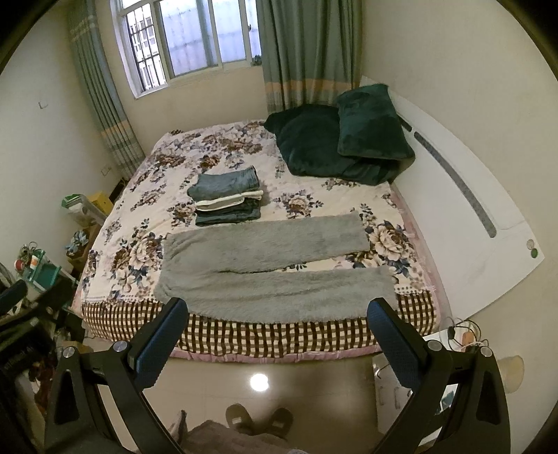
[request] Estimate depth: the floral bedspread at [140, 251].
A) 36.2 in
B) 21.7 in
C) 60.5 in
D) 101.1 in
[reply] A
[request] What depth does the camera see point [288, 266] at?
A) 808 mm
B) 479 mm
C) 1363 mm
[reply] A
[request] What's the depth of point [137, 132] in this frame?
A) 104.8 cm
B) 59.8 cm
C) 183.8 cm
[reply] C
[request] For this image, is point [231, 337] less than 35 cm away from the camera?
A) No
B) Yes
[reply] A
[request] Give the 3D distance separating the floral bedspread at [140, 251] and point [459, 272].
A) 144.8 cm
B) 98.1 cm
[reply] A
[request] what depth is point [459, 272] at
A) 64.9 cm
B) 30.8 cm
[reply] A
